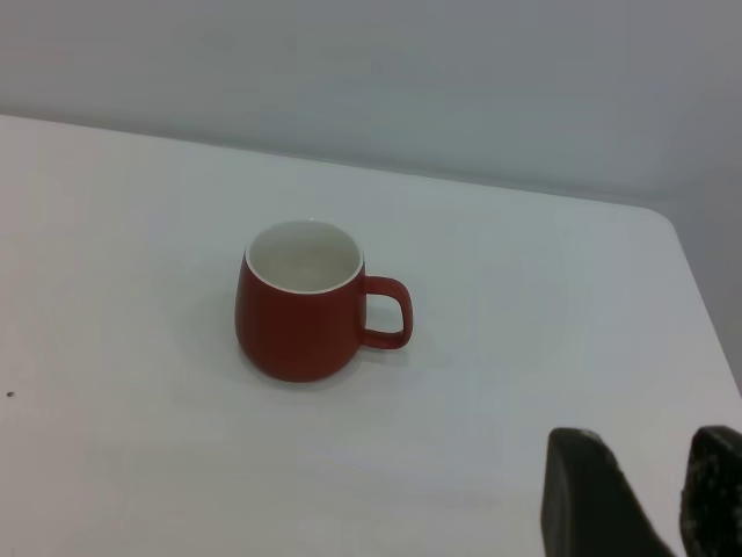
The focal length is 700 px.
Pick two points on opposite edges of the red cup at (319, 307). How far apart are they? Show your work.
Physical span ≈ 11.1 cm
Edge pixels: (286, 222), (343, 366)
Span in the image = √((343 − 286)² + (366 − 222)²) = 155 px
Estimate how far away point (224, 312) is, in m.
0.528
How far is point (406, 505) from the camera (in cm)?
42.9
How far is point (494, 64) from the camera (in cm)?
64.3
